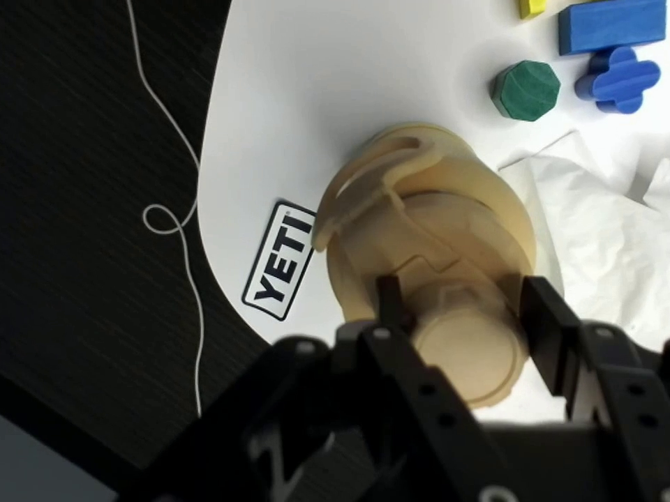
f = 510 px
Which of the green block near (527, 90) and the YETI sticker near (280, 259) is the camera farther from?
The YETI sticker is more distant.
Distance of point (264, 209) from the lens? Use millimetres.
About 432 millimetres.
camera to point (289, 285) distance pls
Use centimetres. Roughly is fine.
The depth is 45 centimetres.
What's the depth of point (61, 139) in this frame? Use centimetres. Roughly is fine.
I'd say 132 centimetres.
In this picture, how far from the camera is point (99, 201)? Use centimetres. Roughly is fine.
Depth: 136 centimetres.
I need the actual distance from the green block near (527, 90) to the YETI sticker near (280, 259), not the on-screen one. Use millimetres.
~236 millimetres
